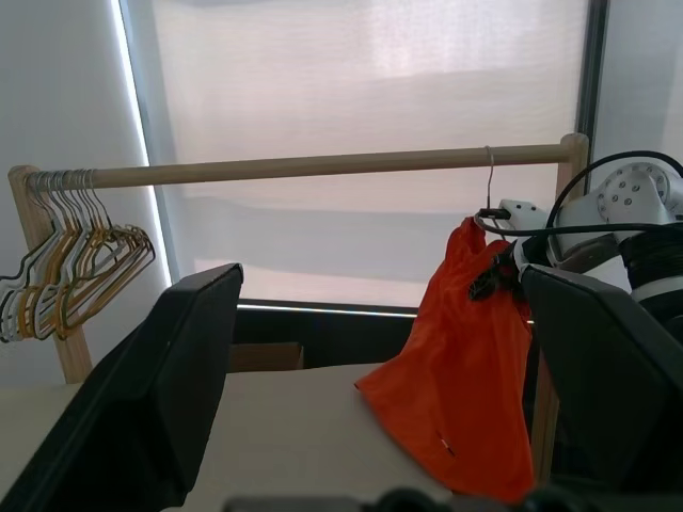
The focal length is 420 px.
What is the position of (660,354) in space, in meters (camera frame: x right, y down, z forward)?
(0.050, 0.016, 0.066)

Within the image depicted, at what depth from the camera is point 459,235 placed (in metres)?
0.580

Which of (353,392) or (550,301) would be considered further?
(353,392)

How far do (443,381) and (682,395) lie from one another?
52.8cm

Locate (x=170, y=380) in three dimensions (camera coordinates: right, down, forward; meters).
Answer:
(-0.026, 0.020, 0.066)

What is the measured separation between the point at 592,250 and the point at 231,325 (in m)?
0.354

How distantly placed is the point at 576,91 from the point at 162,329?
1.377 meters

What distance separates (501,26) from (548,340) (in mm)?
1338

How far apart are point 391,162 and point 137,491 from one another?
1.913 feet

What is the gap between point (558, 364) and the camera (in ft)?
0.300

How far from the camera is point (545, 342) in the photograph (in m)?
0.097

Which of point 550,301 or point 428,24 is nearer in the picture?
point 550,301

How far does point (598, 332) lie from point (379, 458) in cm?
48.7

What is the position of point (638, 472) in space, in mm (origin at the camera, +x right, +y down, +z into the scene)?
(48, 35, 68)

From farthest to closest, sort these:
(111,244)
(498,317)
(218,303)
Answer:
(111,244), (498,317), (218,303)

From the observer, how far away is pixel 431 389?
0.567m

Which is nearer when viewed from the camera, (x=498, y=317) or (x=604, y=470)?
(x=604, y=470)

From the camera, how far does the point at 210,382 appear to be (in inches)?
3.21

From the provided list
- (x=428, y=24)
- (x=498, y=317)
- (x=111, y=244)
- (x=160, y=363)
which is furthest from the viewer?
(x=428, y=24)

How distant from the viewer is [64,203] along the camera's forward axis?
644 mm

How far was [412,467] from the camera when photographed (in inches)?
19.16

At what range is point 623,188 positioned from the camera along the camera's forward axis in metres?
0.350

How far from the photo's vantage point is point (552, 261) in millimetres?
401
